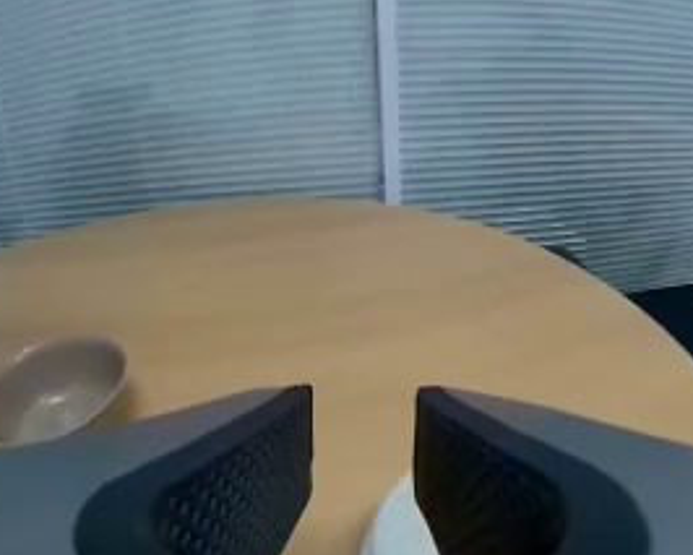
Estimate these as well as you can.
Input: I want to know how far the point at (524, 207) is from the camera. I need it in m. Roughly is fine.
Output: Depth: 0.78 meters.
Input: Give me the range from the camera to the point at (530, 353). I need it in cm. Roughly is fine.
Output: About 29 centimeters.
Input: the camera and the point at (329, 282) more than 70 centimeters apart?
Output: no
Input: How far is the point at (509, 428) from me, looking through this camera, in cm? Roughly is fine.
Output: It's about 9 centimeters away.
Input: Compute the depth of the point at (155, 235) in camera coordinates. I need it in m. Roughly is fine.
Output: Estimated at 0.56 meters.
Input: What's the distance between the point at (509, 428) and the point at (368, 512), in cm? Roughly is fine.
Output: Somewhere around 15 centimeters.
